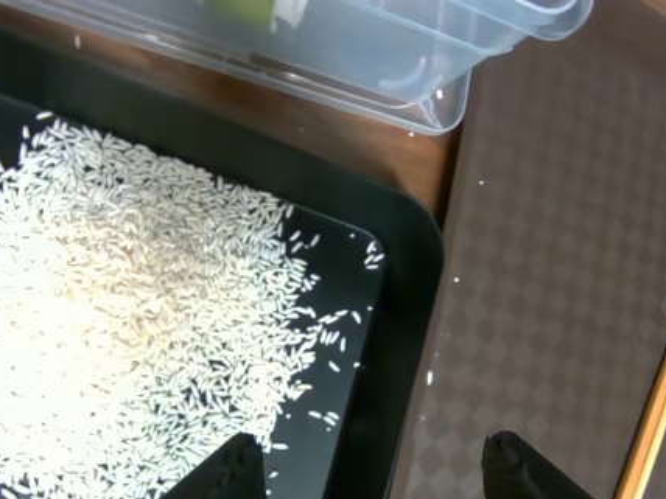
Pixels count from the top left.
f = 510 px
Tell me the gap between the fingertips and the black tray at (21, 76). Round it. Tell me briefly.
0.19 m away.
